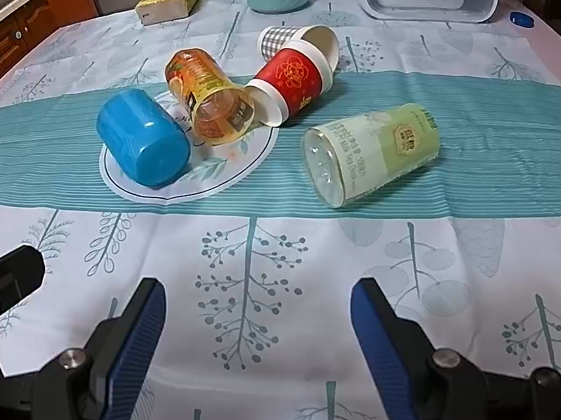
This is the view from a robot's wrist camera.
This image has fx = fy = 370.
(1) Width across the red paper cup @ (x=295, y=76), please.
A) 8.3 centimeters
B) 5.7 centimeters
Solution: B) 5.7 centimeters
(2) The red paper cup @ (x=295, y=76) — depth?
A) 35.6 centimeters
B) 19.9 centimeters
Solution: A) 35.6 centimeters
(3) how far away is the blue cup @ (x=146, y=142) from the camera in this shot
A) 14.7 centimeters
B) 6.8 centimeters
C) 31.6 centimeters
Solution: C) 31.6 centimeters
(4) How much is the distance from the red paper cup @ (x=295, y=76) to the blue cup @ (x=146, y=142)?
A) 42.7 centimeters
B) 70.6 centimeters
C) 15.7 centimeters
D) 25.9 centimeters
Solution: C) 15.7 centimeters
